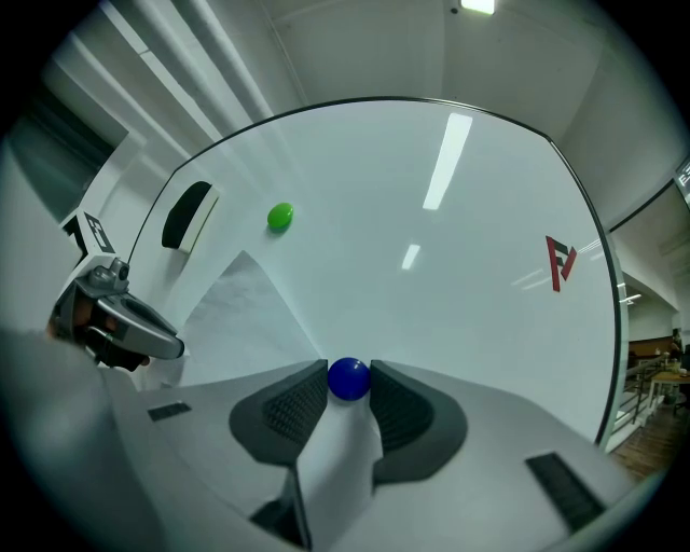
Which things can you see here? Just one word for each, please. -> Whiteboard, gripper, eraser, paper, magnets, lights
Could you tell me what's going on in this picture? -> A gripper holds a round blue object in front of a glossy whiteboard that has a green magnet-like piece, an eraser and a red-and-black mark on it.
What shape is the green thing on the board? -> Rounded, like an oval
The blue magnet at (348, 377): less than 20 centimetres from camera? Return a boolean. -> true
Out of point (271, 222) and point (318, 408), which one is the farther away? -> point (271, 222)
